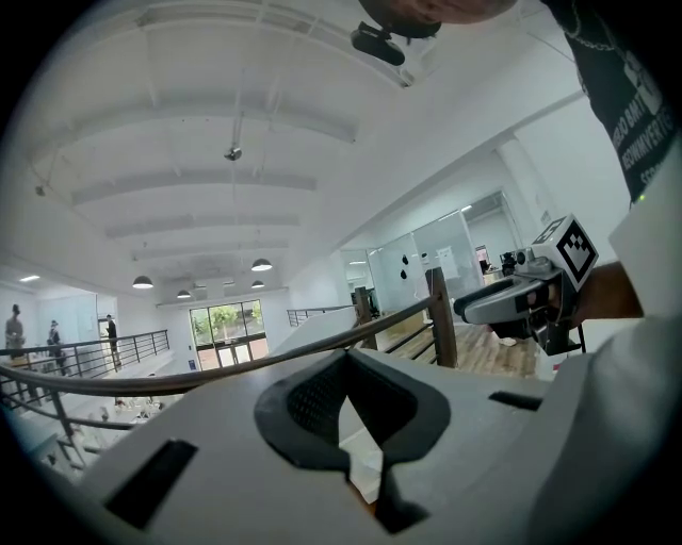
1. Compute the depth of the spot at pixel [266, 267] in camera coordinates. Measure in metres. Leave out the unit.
3.985
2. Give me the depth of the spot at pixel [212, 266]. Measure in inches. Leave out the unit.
223.7
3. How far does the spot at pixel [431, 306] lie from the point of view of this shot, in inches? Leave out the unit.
57.7
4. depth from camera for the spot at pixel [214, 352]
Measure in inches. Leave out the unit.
228.2
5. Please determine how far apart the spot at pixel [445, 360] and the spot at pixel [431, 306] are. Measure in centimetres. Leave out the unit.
71.6
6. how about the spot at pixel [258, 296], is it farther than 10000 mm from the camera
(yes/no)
No.
